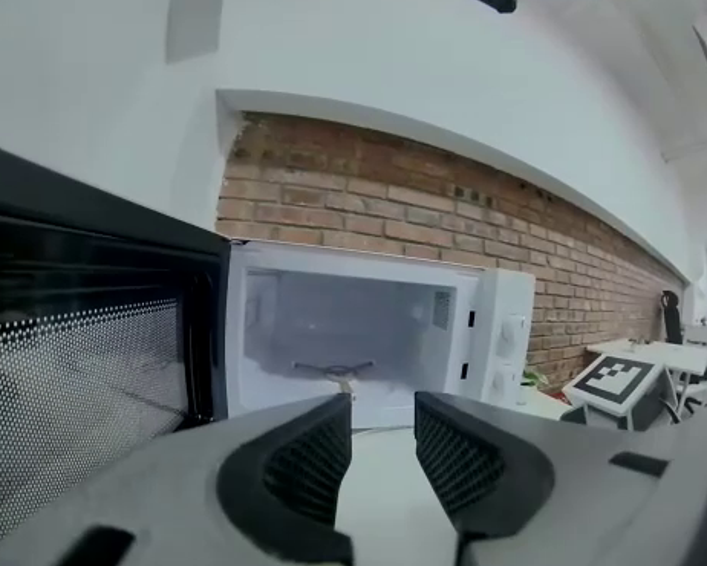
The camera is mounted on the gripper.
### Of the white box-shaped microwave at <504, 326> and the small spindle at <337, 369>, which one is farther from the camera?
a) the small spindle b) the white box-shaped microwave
a

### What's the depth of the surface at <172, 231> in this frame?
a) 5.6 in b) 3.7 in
a

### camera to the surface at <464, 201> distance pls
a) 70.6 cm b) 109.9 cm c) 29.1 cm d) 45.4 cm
a

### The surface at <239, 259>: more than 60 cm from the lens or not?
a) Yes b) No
b

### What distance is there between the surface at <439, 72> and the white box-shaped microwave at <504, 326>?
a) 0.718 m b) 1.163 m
a

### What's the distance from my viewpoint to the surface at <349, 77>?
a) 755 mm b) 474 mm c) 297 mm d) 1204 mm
b

